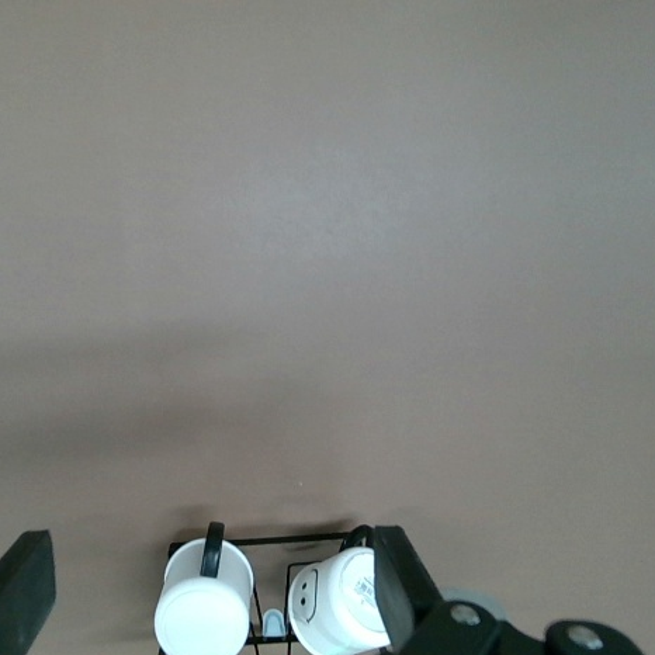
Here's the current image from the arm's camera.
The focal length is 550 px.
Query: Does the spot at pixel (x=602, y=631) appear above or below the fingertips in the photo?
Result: below
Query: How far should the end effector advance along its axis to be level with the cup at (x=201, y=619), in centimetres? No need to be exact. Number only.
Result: 30
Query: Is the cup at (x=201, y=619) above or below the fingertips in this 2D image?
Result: below
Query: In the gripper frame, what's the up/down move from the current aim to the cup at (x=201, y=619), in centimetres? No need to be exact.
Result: 23 down
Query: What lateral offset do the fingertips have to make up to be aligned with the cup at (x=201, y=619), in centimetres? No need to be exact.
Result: 3 left
